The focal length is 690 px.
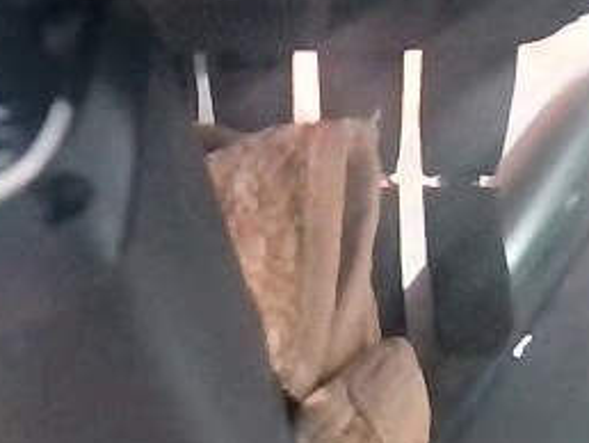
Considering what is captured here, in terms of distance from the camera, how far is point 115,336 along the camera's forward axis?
5.6 cm

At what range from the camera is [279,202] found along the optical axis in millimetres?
85

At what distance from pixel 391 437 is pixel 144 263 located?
0.053 m

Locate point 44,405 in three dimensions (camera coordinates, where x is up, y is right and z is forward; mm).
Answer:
(-16, -22, 59)

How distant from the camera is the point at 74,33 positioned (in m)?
0.053

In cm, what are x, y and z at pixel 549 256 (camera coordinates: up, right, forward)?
(-0.7, 5.5, 14.8)

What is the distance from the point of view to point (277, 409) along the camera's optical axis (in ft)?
0.256

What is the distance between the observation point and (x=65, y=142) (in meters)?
0.049

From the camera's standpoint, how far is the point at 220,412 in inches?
2.57

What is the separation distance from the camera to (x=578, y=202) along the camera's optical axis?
0.156 m

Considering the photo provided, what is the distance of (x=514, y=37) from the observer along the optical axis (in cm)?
6.7

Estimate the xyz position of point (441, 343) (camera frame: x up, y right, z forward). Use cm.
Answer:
(-2.0, 2.5, 11.4)

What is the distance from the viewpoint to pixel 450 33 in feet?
0.216
